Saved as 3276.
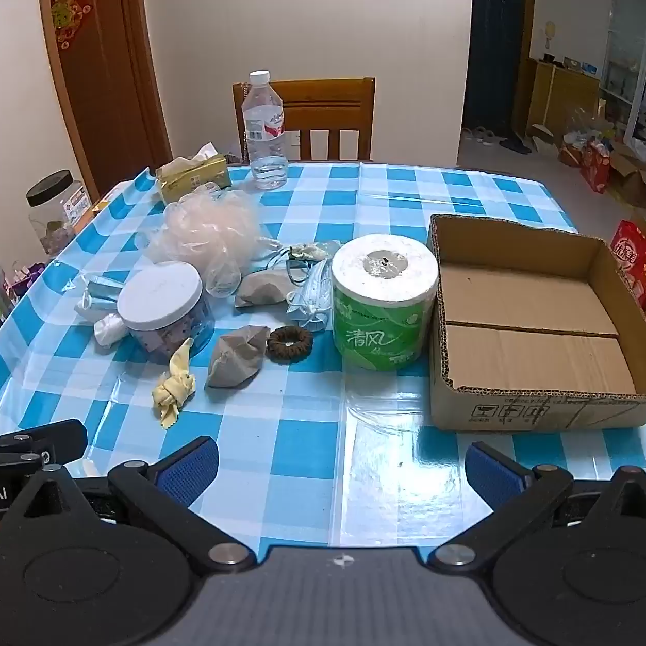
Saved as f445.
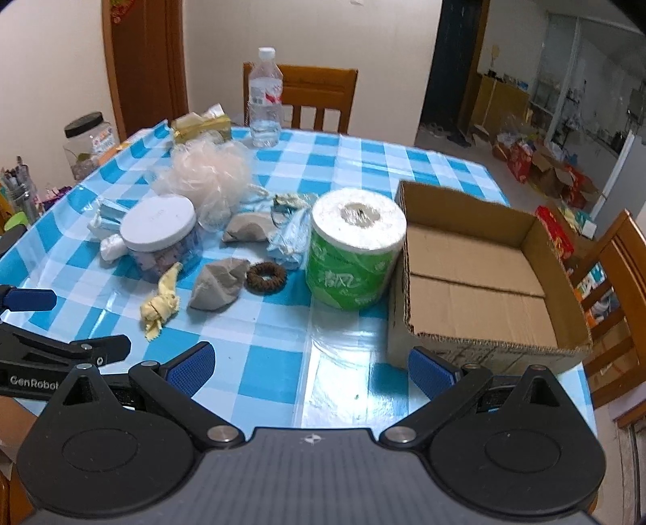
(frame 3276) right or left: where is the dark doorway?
Right.
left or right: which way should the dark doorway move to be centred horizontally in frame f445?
Left.
